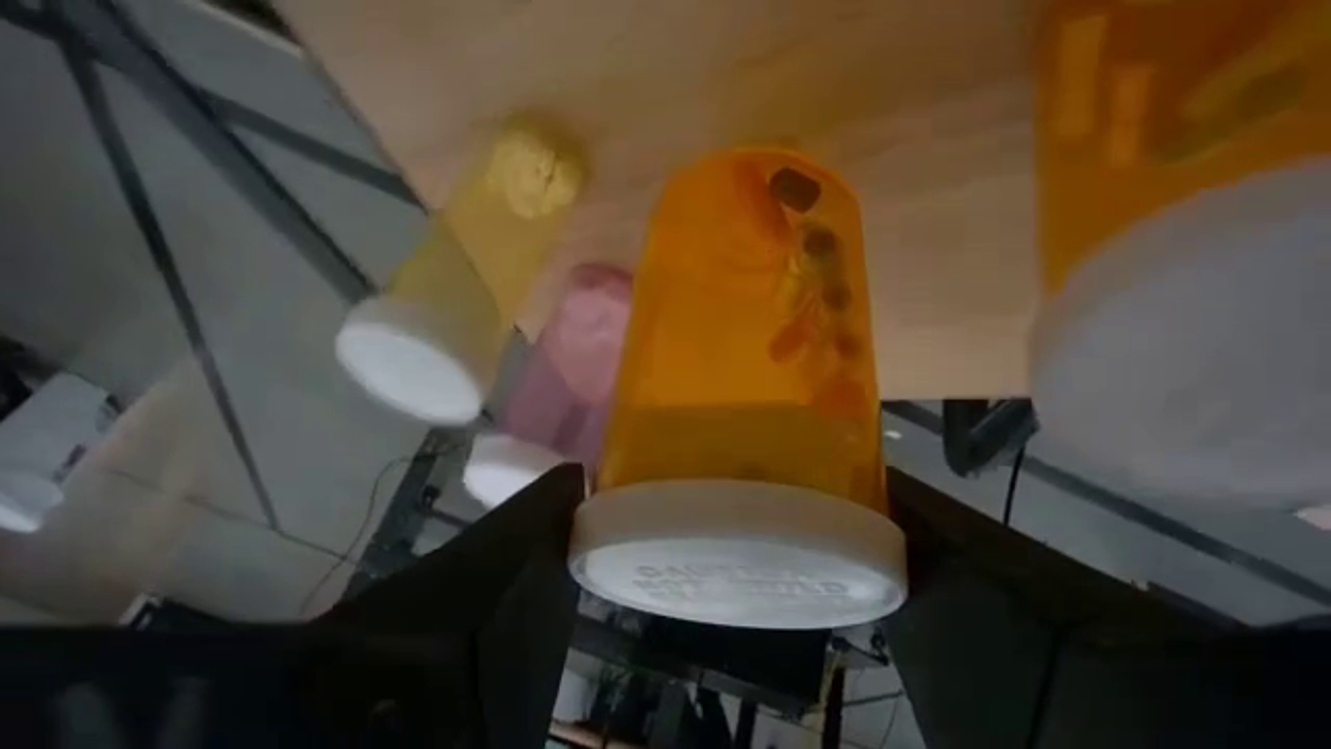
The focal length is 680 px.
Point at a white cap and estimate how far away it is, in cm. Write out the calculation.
Pixel: (728, 552)
Edge pixels: (573, 541), (905, 565)
Size in pixels = sqrt((905 - 573)^2 + (565 - 541)^2) = 333 px
True size: about 4.1 cm
Distance from the camera = focal length * true size / size in pixels = 680 * 4.1 / 333 = 8.4 cm
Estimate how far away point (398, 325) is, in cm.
10.6
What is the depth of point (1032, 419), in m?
0.333
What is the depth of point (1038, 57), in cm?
10.4
